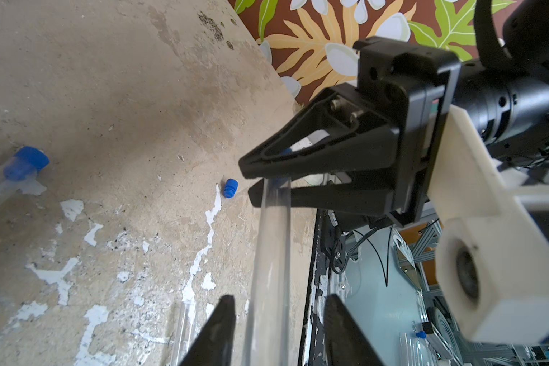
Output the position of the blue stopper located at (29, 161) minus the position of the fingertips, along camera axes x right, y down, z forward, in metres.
(-0.166, -0.058, 0.064)
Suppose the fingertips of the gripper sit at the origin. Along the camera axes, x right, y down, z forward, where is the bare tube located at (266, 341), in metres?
(-0.005, 0.005, -0.011)
